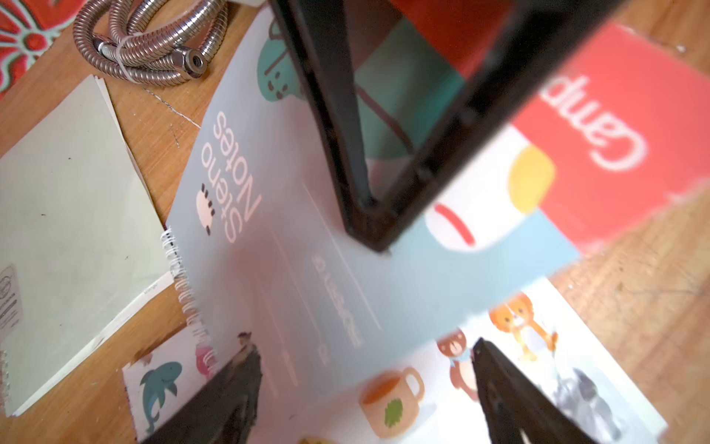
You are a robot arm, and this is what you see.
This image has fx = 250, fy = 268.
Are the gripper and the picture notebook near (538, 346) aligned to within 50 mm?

No.

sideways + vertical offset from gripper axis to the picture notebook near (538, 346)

Right: 10.4 cm, down: 3.9 cm.

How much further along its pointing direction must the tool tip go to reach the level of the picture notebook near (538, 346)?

Approximately 3.3 cm.

